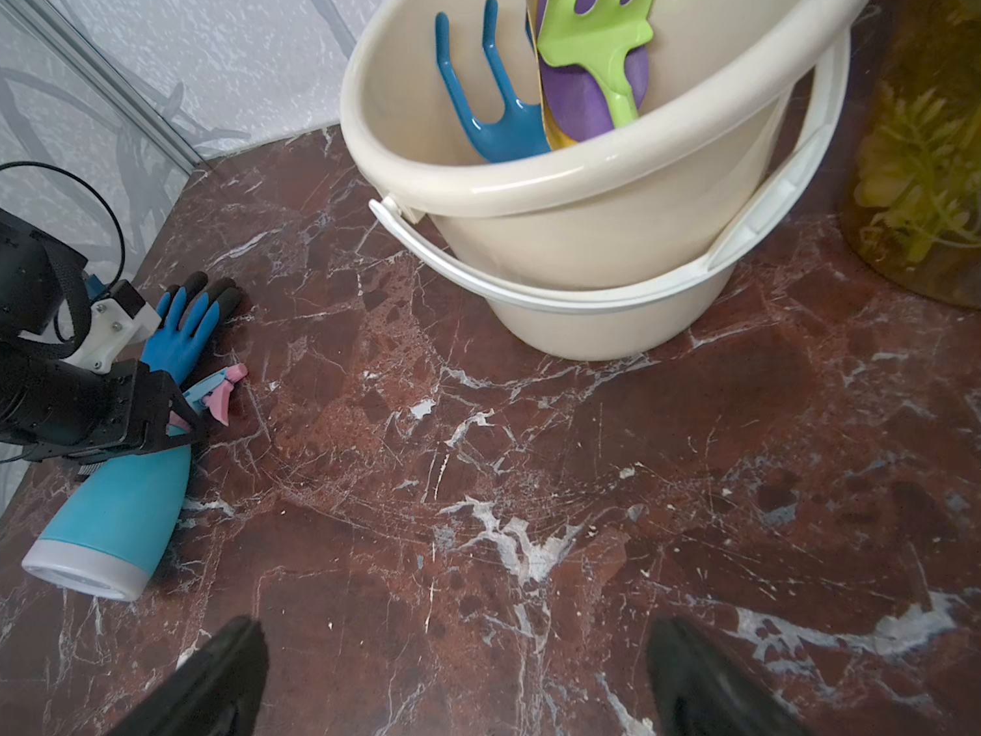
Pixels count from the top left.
With respect to the fingers, the bucket at pixel (622, 211) is located on the right.
In the pointing direction, the distance still to close between the jaws and the bucket at pixel (622, 211) is 11.8 centimetres.
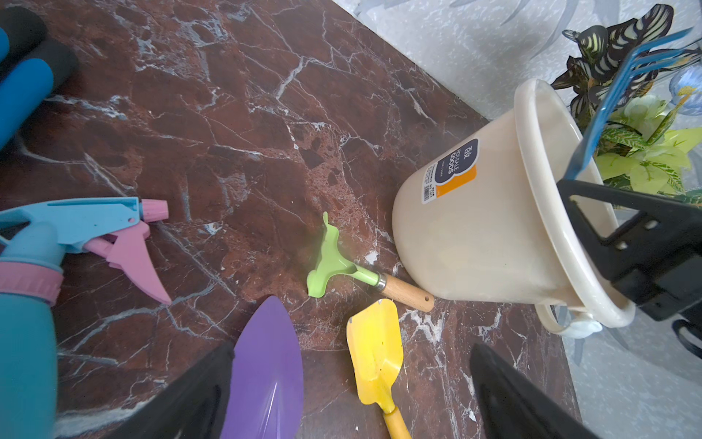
With respect to the fingers, the yellow shovel at pixel (374, 339) is located on the right.
In the pointing direction, the distance still to close between the jaws and the pink-and-blue spray bottle at pixel (69, 226) is 6.6 centimetres.
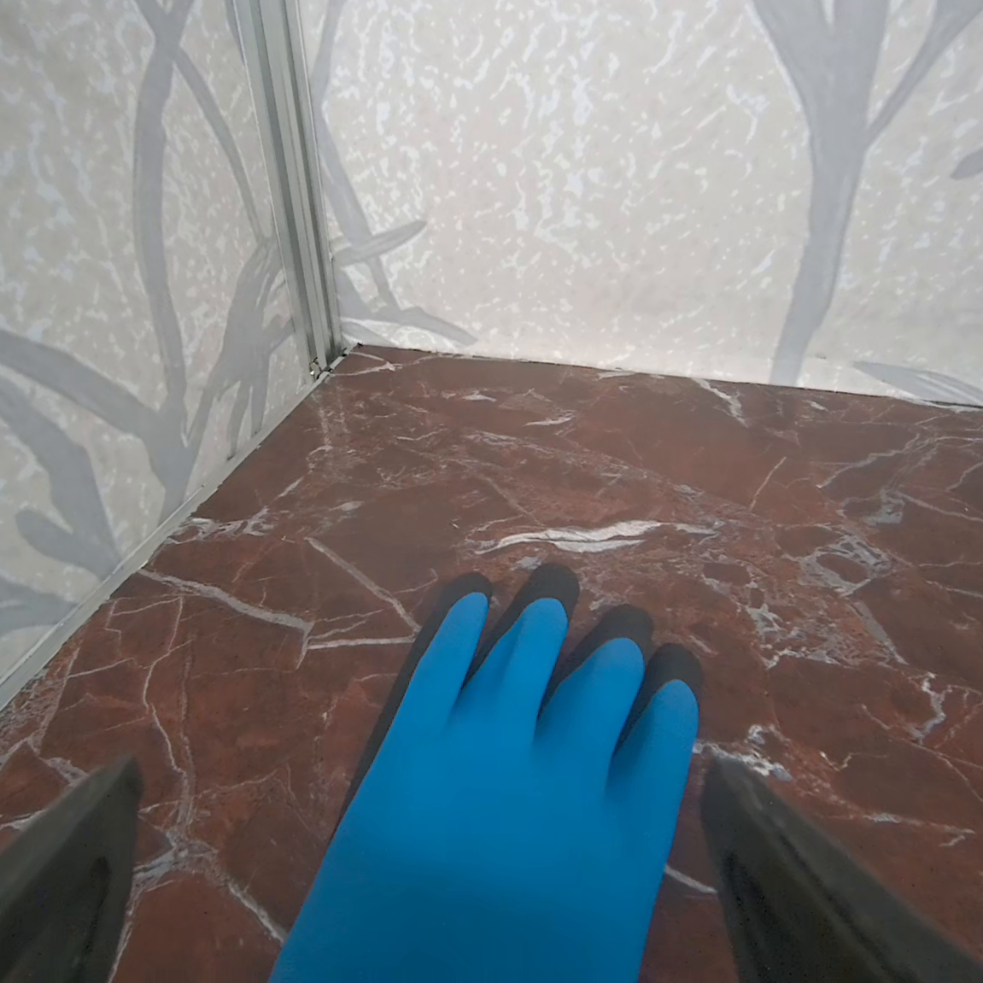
With respect to the fingers, the blue glove at pixel (506, 827) is located on the right.
In the pointing direction, the distance still to close between the jaws and the blue glove at pixel (506, 827) is 4.4 centimetres.
